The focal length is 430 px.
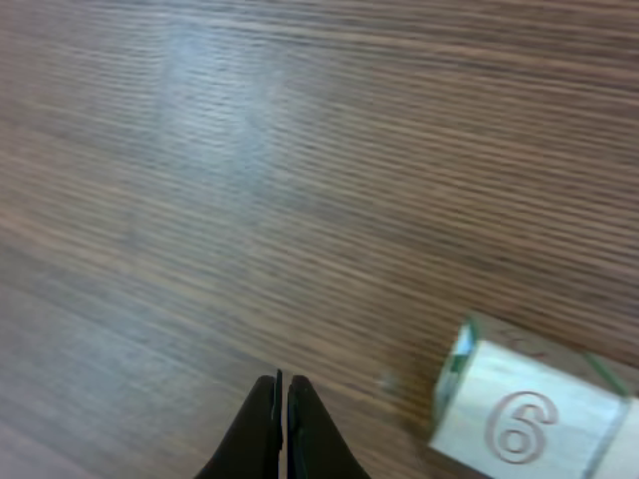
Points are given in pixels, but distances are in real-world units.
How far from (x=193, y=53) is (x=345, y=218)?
0.077 m

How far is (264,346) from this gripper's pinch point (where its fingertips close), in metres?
0.054

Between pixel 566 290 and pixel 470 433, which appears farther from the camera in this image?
pixel 566 290

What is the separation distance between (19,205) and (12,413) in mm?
94

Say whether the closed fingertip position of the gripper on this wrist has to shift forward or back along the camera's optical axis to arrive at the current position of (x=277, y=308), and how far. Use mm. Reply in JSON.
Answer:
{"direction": "forward", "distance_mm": 50}

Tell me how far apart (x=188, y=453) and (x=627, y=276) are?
154 mm

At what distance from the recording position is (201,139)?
14.7cm

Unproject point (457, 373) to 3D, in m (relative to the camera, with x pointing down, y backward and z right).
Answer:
(0.033, -0.111, 0.034)

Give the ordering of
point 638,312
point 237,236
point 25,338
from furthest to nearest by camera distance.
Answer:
point 25,338
point 237,236
point 638,312

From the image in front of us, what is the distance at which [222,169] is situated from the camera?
146 millimetres

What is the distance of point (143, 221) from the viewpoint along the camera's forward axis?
15.6cm

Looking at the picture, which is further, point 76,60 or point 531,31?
point 76,60

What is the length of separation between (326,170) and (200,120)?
1.91 inches

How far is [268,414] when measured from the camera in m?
0.073

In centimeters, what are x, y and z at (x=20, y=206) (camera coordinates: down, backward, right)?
(-1.4, -17.1, -12.6)

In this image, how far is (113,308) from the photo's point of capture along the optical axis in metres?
0.163

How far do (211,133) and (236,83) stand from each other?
1.9cm

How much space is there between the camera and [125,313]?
0.530 feet

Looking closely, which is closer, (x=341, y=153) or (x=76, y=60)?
(x=341, y=153)

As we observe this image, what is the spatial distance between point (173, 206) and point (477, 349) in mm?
108

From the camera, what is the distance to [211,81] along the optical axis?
144mm

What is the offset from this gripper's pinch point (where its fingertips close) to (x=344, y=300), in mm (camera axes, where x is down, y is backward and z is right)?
(-15, -44, 16)

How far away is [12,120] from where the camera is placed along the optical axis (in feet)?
0.552

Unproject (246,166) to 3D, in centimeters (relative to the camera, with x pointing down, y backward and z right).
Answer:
(-2.4, -14.3, -2.5)

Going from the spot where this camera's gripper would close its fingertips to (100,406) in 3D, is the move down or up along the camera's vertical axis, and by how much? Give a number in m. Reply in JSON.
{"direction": "down", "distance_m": 0.034}

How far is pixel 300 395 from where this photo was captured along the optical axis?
0.263 ft

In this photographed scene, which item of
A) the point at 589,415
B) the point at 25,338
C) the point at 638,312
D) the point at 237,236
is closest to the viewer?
the point at 589,415
